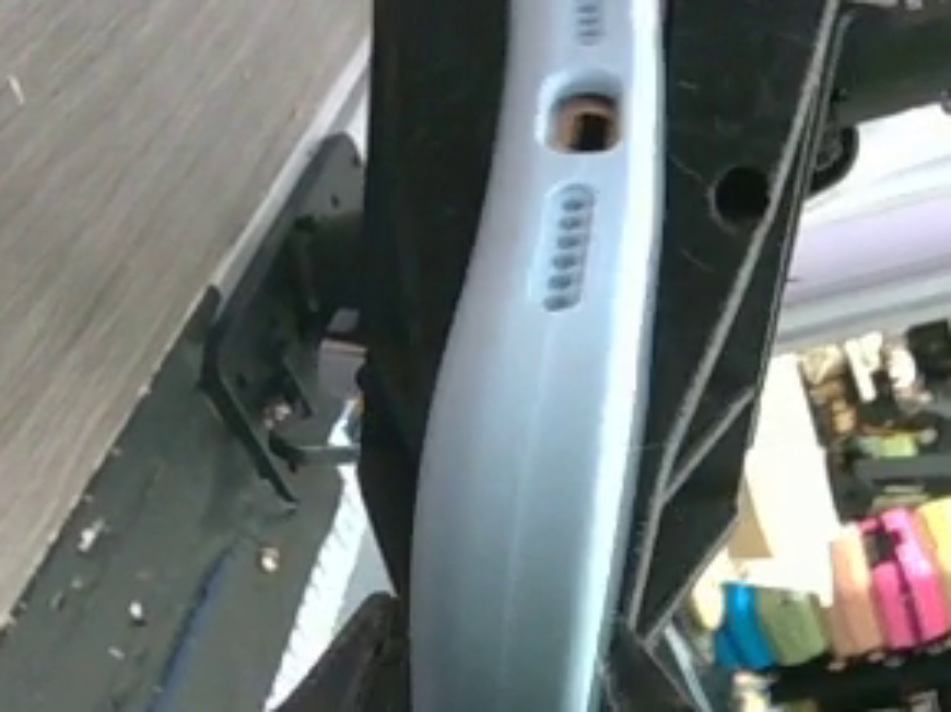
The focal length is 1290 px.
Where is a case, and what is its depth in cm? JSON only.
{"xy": [526, 490], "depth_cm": 9.2}
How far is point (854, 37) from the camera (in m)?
0.26
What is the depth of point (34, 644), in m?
0.35
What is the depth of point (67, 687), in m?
0.35
